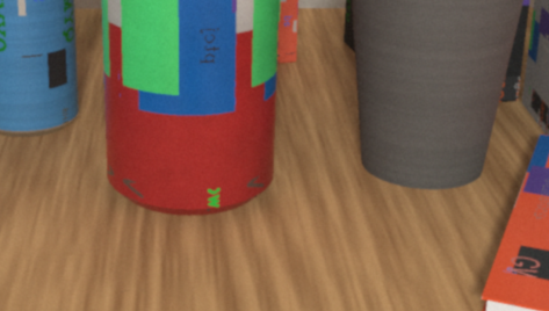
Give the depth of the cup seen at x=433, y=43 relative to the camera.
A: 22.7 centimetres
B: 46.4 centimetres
B
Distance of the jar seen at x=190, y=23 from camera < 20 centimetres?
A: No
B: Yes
A
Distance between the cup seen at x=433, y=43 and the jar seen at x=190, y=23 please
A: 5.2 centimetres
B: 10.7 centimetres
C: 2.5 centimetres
B
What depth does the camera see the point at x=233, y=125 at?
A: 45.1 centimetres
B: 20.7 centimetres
A
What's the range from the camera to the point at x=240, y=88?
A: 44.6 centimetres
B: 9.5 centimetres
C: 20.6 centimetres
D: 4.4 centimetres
A
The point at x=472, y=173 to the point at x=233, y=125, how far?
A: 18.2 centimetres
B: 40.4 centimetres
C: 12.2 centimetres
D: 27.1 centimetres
C
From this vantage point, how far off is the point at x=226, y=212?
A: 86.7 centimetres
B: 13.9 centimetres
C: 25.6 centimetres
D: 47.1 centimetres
D
